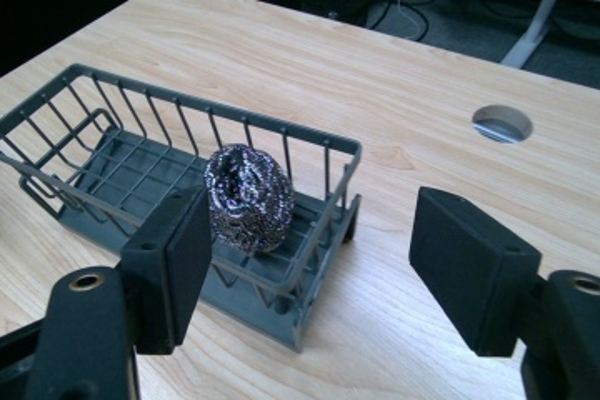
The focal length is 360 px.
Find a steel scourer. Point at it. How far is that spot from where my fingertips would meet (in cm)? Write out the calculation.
Where the fingertips would meet: at (311, 220), depth ≈ 11.2 cm
Steel scourer: at (250, 199), depth ≈ 18.3 cm
Forward = object depth - fingertip depth = 18.3 - 11.2 = 7.1 cm
Right of the fingertips ≈ -2.5 cm
Down from the fingertips ≈ -0.7 cm
Total distance = √(forward² + right² + down²) = √(7.1² + (-2.5)² + (-0.7)²) = 7.6 cm
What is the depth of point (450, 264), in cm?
8.3
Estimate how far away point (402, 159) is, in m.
0.313
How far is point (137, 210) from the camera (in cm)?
27.6
